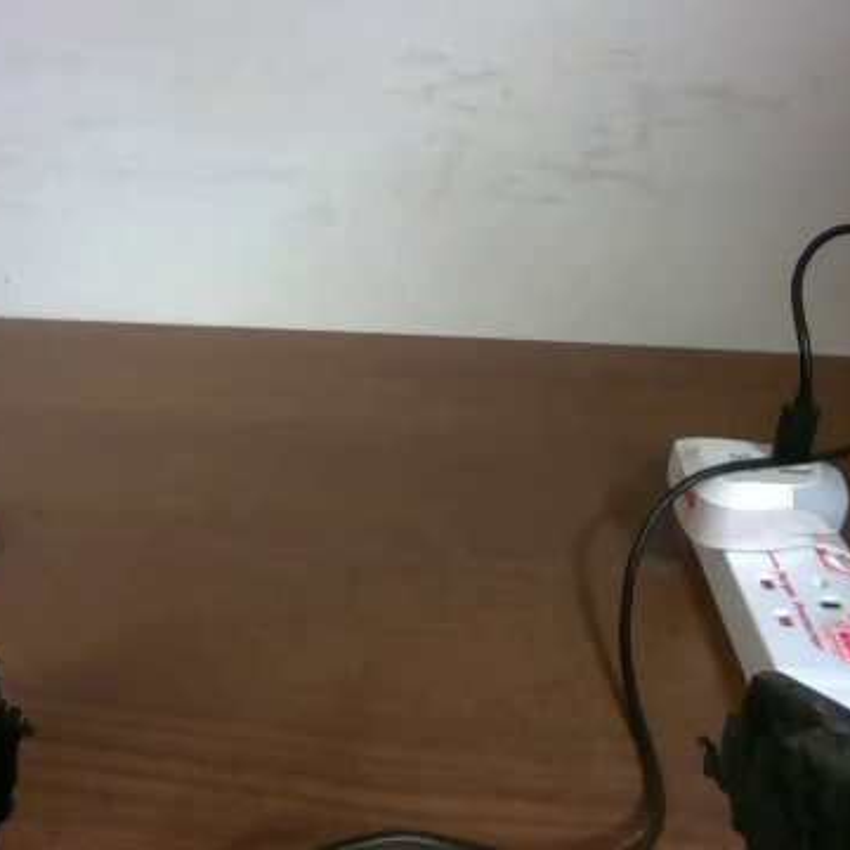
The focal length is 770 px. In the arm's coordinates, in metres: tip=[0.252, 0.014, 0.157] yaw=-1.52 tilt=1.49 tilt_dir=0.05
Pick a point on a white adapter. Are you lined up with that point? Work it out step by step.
White adapter: at (811, 622)
Where the gripper would land if lowered vertically: below the picture
Gap right in the picture ≈ 0.175 m
Gap up in the picture ≈ 0.165 m
Picture right, in the arm's axes = (cos(yaw), sin(yaw)) = (cos(-1.52), sin(-1.52)) = (0.051, -0.999)
Picture up, in the arm's axes = (-sin(yaw), cos(yaw)) = (0.999, 0.051)
Move = gap right × picture right + gap up × picture up = 0.175 × (0.051, -0.999) + 0.165 × (0.999, 0.051) = (0.174, -0.166) m
New position = tip + move = (0.252, 0.014) + (0.174, -0.166) = (0.426, -0.152) m
Length of the move = √(0.174² + (-0.166)²) = 0.240 m
Lined up (within 0.02 m)? 0.240 ≥ 0.02, so no
